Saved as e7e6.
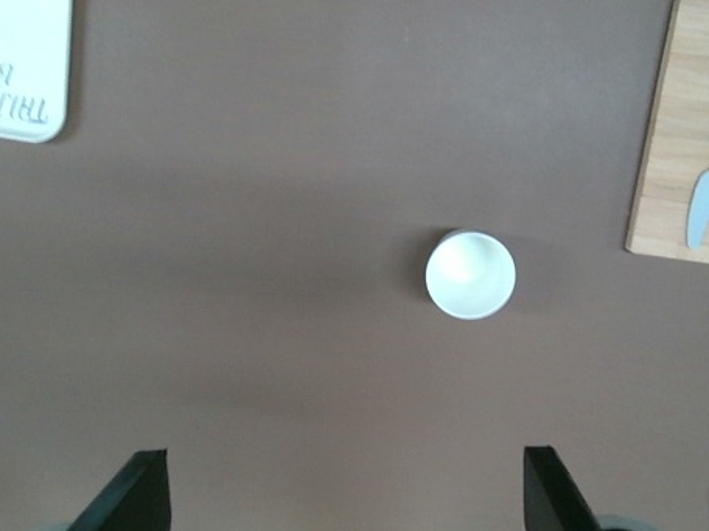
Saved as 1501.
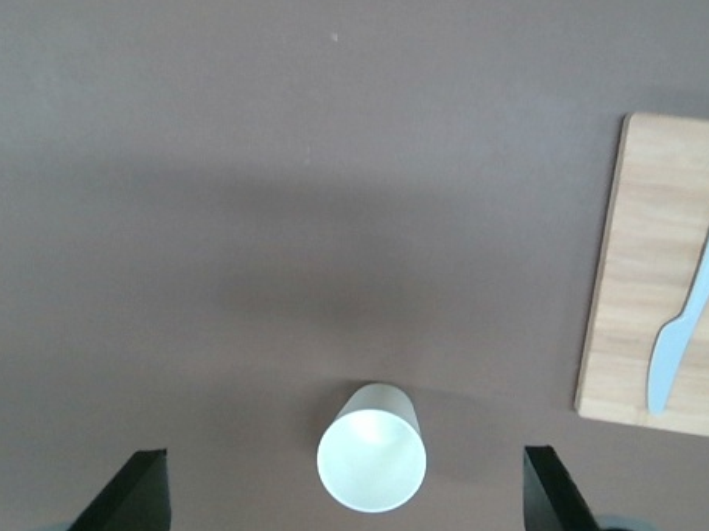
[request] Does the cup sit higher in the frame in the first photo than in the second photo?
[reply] yes
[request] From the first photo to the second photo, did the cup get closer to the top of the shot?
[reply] no
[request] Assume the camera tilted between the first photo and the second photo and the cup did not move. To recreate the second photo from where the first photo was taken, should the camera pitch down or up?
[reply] up
